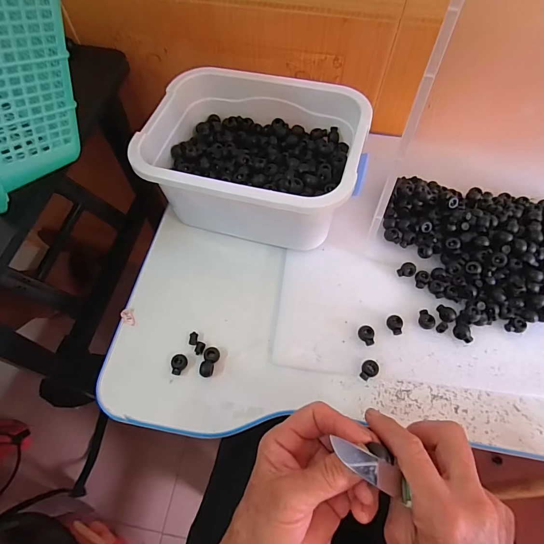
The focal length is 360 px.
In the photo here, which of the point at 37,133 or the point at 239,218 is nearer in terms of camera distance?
the point at 37,133

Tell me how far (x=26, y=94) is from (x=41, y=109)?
0.73 inches

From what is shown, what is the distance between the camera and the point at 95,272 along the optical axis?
611 millimetres

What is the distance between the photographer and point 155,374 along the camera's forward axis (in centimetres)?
39.9

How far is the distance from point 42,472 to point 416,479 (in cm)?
105.6

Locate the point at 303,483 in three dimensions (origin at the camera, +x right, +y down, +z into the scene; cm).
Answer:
(2.0, 13.7, 23.2)

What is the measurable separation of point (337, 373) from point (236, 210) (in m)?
0.236

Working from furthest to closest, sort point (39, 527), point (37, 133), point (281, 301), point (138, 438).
1. point (138, 438)
2. point (39, 527)
3. point (281, 301)
4. point (37, 133)

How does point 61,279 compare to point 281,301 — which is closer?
point 281,301

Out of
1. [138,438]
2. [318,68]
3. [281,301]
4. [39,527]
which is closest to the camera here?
[281,301]

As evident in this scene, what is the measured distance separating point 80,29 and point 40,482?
1029 millimetres

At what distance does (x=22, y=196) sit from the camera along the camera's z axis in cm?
39.6

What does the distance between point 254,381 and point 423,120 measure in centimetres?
37.8

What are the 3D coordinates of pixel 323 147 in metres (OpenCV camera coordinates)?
(0.062, -0.150, 0.432)

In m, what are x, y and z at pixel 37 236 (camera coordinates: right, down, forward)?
(-0.327, -0.050, 0.500)

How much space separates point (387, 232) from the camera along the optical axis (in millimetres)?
463

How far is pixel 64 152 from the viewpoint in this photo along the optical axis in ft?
1.244

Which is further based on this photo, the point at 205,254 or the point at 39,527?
the point at 39,527

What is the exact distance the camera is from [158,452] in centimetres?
94.1

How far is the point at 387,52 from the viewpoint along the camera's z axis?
0.475 m

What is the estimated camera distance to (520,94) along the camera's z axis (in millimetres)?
407

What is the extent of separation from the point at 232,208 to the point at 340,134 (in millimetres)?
169

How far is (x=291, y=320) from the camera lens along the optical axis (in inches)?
16.56
